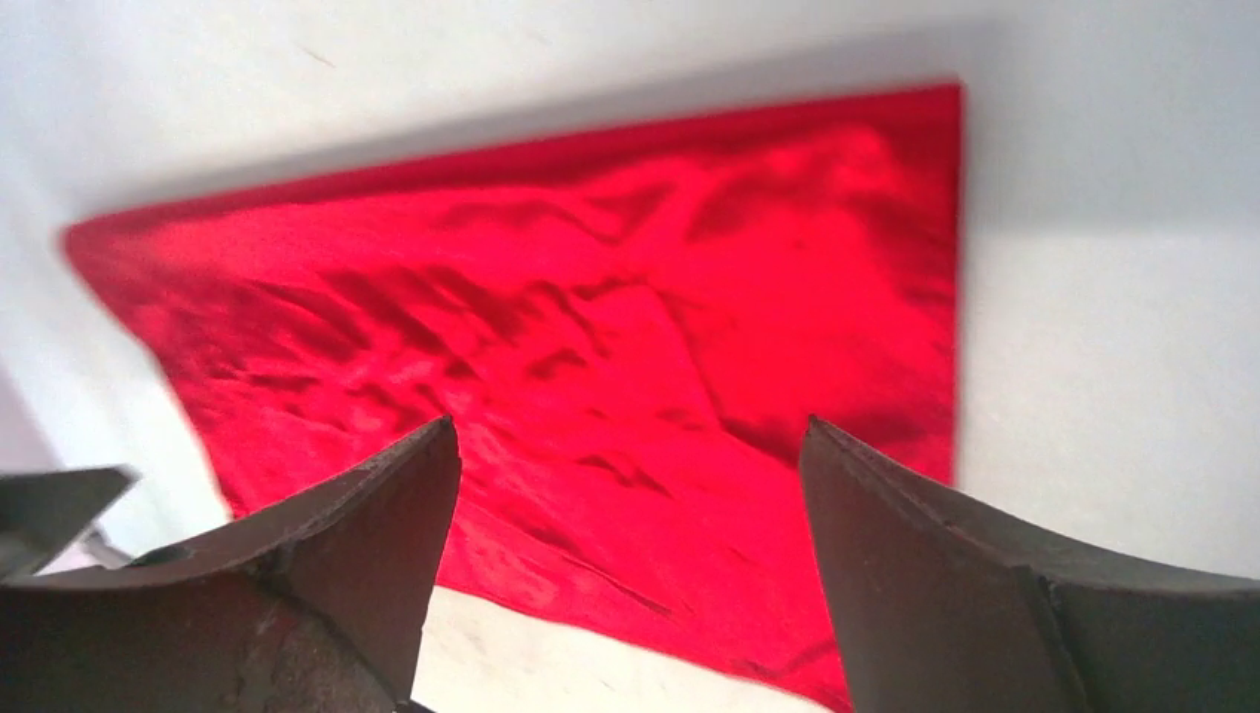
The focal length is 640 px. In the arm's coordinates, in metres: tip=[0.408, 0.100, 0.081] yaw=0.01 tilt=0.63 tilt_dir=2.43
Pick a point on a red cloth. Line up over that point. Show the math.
Red cloth: pixel (641, 290)
Spot straight below the gripper: (732, 323)
Error right in the image ~ -0.032 m
Error up in the image ~ 0.004 m
Image right, in the arm's axes = (cos(yaw), sin(yaw)) = (cos(0.01), sin(0.01)) = (1.000, 0.010)
Image up, in the arm's axes = (-sin(yaw), cos(yaw)) = (-0.010, 1.000)
Move = error right * image right + error up * image up = -0.032 * (1.000, 0.010) + 0.004 * (-0.010, 1.000) = (-0.032, 0.004) m
Goal = tip + move = (0.408, 0.100) + (-0.032, 0.004) = (0.376, 0.104) m
Length of the move = sqrt((-0.032)**2 + 0.004**2) = 0.032 m
Already lined up (within 0.02 m)? 0.032 >= 0.02, so no
